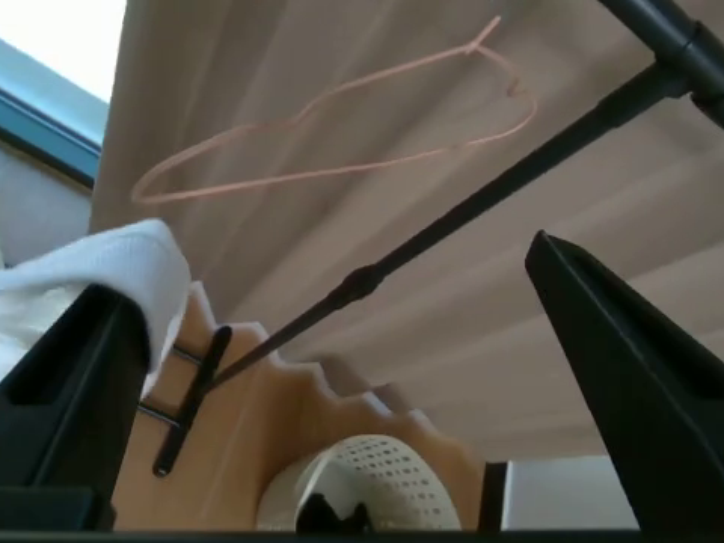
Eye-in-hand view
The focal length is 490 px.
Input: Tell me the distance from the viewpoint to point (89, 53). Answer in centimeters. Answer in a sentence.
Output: Point (89, 53) is at a depth of 101.1 cm.
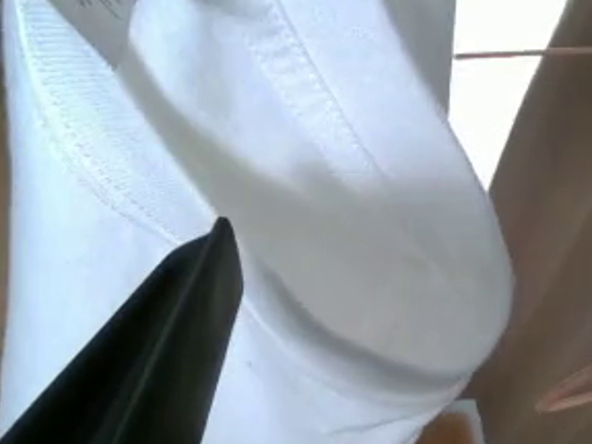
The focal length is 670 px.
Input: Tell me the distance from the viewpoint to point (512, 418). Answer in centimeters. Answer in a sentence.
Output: Point (512, 418) is at a depth of 108.3 cm.
